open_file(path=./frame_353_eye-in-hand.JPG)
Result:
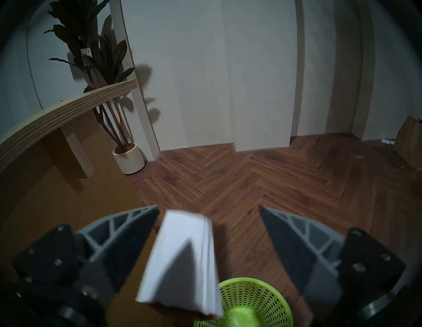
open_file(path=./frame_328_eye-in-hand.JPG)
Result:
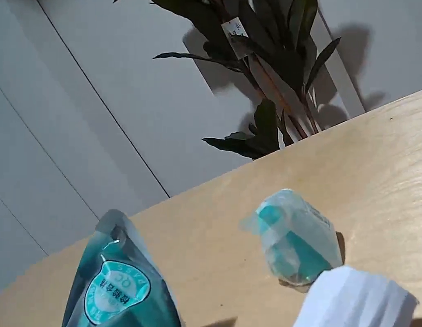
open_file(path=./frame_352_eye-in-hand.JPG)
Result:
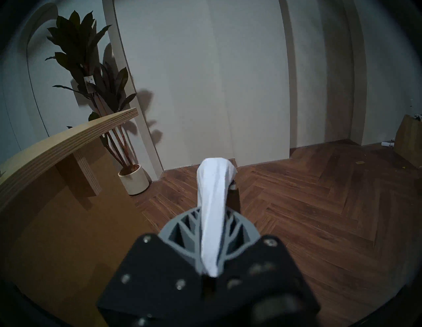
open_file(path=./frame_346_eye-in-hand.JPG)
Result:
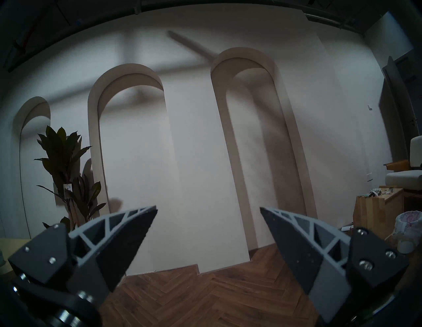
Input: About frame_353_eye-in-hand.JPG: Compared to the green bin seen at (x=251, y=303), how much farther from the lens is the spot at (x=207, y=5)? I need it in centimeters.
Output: 55.0 centimeters
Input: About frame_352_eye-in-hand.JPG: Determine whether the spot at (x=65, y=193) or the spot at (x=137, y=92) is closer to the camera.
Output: the spot at (x=65, y=193)
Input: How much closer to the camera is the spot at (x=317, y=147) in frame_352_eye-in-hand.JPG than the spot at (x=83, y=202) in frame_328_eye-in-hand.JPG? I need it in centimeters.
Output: 105.5 centimeters
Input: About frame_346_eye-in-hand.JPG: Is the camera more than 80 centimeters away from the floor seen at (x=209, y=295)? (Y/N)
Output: Y
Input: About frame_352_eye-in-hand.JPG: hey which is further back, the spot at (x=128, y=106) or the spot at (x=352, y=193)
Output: the spot at (x=128, y=106)
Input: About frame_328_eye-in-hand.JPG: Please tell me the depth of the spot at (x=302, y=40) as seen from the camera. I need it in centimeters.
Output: 141.3 centimeters
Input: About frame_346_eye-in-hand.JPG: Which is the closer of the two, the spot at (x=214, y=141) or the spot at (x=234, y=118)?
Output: the spot at (x=214, y=141)
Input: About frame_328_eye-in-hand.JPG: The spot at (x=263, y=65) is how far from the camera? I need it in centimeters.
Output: 150.9 centimeters
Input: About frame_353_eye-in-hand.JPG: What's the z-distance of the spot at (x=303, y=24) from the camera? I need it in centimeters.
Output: 103.8 centimeters
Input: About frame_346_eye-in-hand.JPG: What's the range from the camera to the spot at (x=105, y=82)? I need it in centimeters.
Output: 162.7 centimeters
